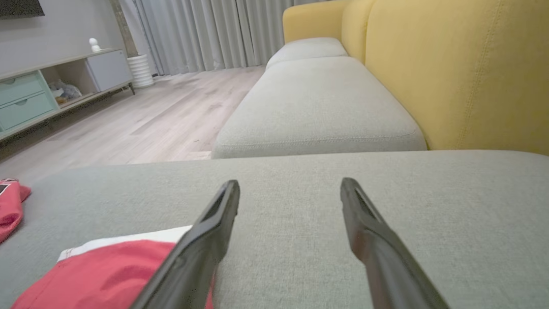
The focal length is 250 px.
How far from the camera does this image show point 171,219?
0.339 metres

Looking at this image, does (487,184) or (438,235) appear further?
(487,184)

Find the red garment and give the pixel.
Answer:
(102,284)

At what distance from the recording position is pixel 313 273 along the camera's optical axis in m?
0.239

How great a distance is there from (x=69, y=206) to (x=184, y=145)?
114.1 centimetres

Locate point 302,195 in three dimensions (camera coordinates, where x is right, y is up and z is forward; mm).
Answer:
(39, -57, 345)

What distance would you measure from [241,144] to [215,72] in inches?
128.29

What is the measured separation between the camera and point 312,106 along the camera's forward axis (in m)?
0.722

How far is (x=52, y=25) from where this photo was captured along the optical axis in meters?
2.378

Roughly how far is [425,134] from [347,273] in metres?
0.533

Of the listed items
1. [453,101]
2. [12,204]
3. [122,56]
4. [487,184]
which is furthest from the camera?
[122,56]

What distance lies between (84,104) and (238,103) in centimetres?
192.4

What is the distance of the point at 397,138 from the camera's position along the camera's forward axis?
1.907 feet

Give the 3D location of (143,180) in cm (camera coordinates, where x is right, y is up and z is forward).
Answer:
(-23.5, -4.8, 45.8)

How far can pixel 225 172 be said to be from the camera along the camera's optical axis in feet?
1.460

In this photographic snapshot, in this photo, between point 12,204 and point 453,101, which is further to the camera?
point 453,101

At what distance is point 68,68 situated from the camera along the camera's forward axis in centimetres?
239.4

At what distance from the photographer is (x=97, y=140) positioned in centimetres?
179.5
